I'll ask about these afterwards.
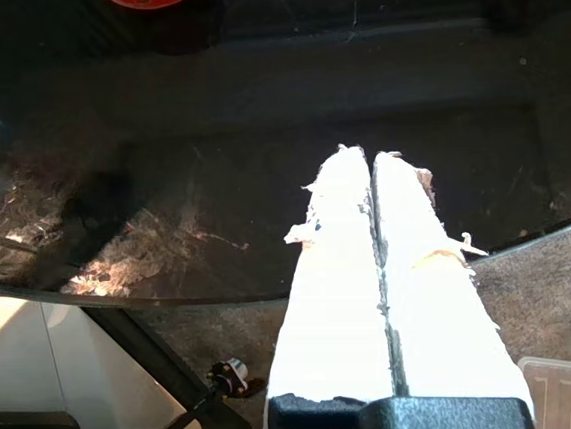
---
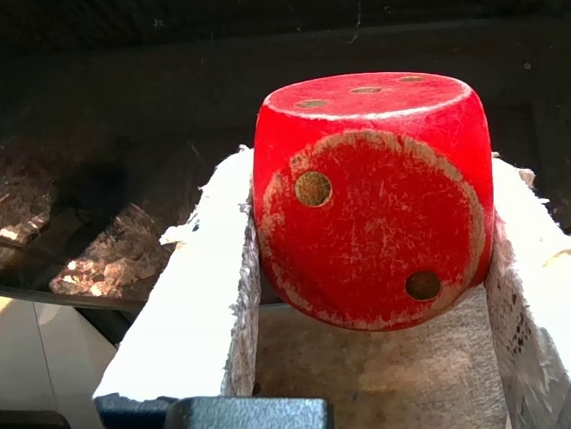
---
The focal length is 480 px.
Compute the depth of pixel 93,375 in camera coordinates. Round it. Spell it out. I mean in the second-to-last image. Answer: Forty centimetres.
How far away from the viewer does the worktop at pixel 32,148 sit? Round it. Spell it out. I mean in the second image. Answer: Twenty-three centimetres.
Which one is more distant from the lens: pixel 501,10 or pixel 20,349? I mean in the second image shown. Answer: Pixel 20,349.
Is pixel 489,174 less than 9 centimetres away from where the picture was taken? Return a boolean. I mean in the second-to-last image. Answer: False
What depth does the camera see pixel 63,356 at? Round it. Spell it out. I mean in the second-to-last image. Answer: Forty centimetres.
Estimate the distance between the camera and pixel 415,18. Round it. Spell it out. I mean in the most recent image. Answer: Twenty-two centimetres.
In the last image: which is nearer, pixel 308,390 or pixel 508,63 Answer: Pixel 508,63.
